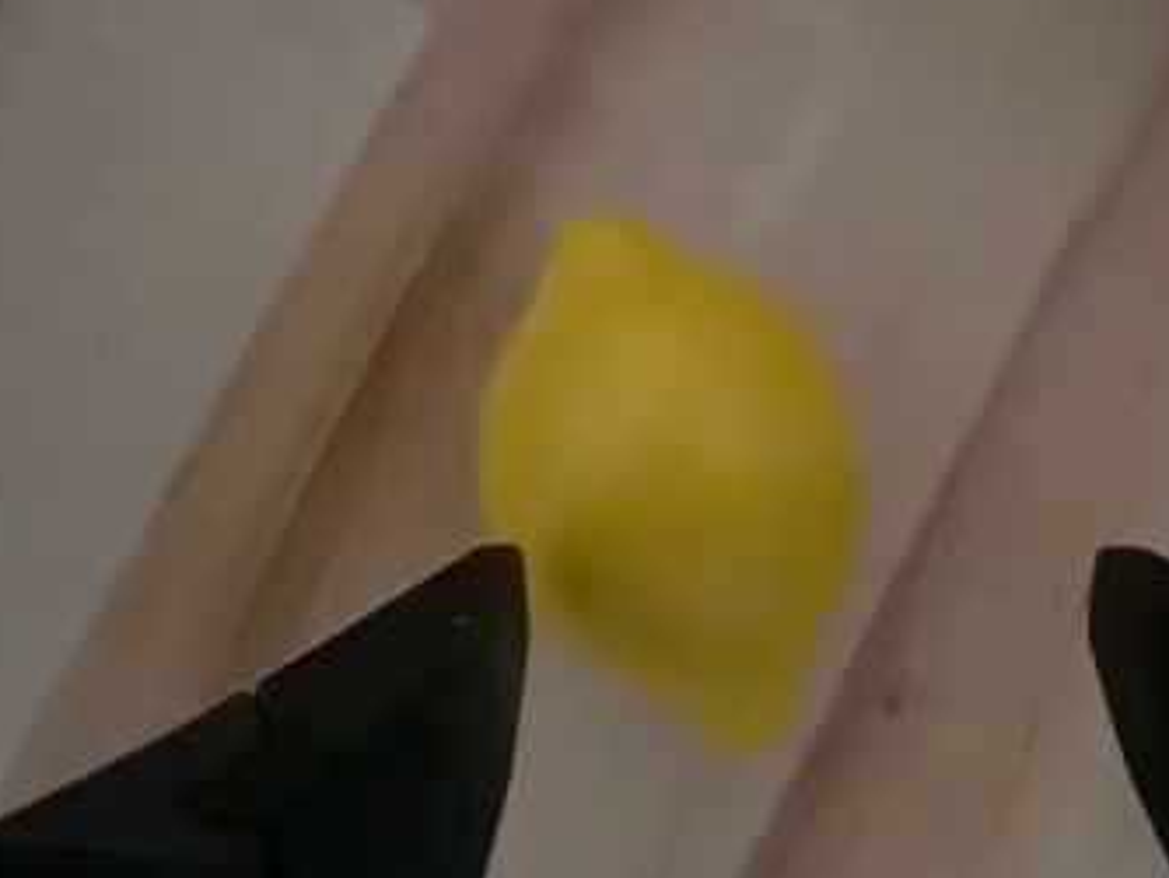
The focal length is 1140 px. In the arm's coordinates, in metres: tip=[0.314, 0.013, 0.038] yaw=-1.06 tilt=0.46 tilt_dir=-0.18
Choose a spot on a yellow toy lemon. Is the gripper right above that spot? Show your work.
Yellow toy lemon: at (670, 449)
Spot straight below the gripper: (695, 560)
Error right in the picture ≈ -0.003 m
Error up in the picture ≈ 0.014 m
Picture right, in the arm's axes = (cos(yaw), sin(yaw)) = (cos(-1.06), sin(-1.06)) = (0.489, -0.872)
Picture up, in the arm's axes = (-sin(yaw), cos(yaw)) = (0.872, 0.489)
Move = error right × picture right + error up × picture up = -0.003 × (0.489, -0.872) + 0.014 × (0.872, 0.489) = (0.011, 0.009) m
New position = tip + move = (0.314, 0.013) + (0.011, 0.009) = (0.325, 0.022) m
Distance to move = √(0.011² + 0.009²) = 0.014 m
Lined up (within 0.02 m)? 0.014 < 0.02, so yes
